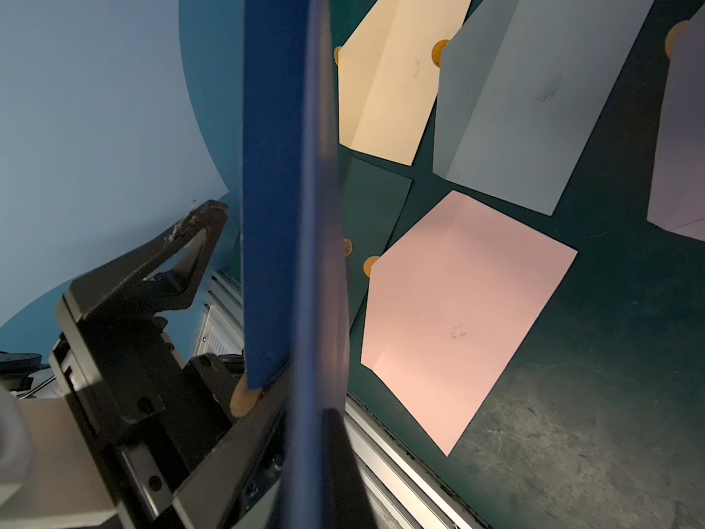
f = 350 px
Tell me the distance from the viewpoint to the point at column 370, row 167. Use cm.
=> around 47.9 centimeters
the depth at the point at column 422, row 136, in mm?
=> around 430 millimeters
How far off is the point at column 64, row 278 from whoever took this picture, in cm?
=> around 55.8 centimeters
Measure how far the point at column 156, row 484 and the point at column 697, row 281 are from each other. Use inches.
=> around 14.0 inches
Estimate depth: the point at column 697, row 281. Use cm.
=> around 28.1 centimeters
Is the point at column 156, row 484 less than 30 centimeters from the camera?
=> yes
